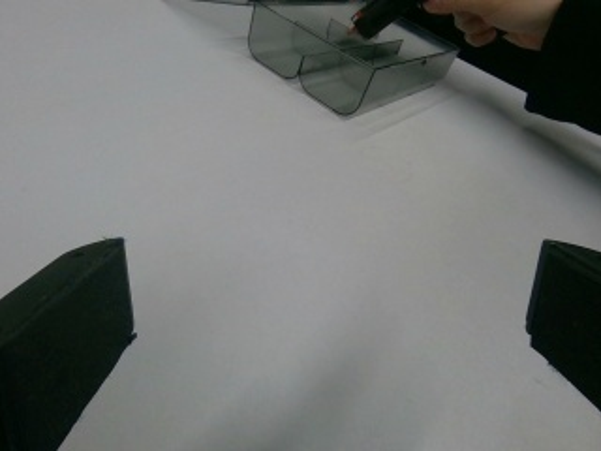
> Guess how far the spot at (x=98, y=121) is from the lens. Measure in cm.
Approximately 23.3 cm.
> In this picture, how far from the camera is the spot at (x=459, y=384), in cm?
It's 18.0 cm away.
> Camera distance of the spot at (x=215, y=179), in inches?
Close to 9.0 in.
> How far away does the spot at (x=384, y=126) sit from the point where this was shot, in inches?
Close to 13.2 in.
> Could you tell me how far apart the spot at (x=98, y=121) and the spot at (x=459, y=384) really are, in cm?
That's roughly 23.4 cm.
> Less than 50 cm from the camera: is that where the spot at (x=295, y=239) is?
yes
